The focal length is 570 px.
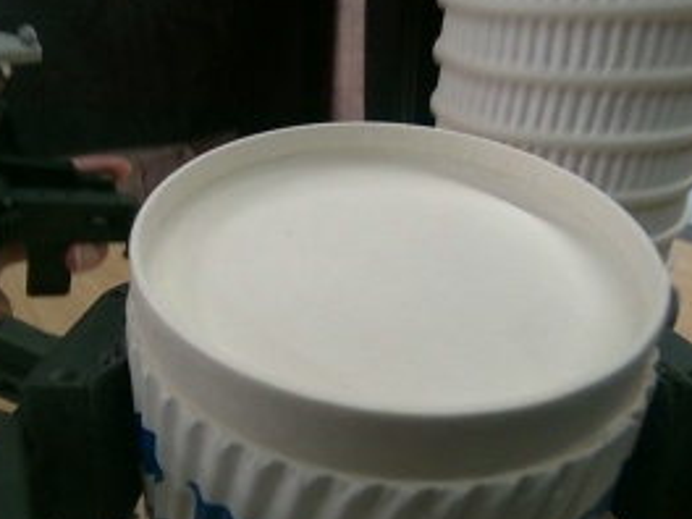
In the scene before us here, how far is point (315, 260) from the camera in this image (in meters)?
0.07

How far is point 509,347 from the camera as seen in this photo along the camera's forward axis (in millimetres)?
64

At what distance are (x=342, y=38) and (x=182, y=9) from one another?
0.51 metres

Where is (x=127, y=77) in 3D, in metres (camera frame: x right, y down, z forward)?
(-0.479, -0.398, 1.223)

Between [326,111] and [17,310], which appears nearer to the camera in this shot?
[17,310]

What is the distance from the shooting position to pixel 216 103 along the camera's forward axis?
1.39 m

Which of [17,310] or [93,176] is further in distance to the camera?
[17,310]

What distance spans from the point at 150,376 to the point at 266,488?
0.02 meters

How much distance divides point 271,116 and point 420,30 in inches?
18.96

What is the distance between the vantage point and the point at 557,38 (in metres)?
0.14

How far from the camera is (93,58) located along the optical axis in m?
1.17

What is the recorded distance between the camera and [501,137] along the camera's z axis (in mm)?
154

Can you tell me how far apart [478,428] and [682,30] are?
12.4cm

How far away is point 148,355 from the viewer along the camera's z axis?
0.201 ft

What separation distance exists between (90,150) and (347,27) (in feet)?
2.59

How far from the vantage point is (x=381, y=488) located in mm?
53

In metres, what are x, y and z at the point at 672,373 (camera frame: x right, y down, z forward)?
(0.041, 0.015, 0.075)

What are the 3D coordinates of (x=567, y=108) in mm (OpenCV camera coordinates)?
(54, -37, 145)

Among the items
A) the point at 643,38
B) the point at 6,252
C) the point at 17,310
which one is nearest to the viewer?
the point at 643,38

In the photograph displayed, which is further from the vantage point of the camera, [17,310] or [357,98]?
[357,98]

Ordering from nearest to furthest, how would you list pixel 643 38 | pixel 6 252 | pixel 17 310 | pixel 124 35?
pixel 643 38
pixel 6 252
pixel 17 310
pixel 124 35

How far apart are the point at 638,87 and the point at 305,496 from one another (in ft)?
0.42

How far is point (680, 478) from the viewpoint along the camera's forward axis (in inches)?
2.93
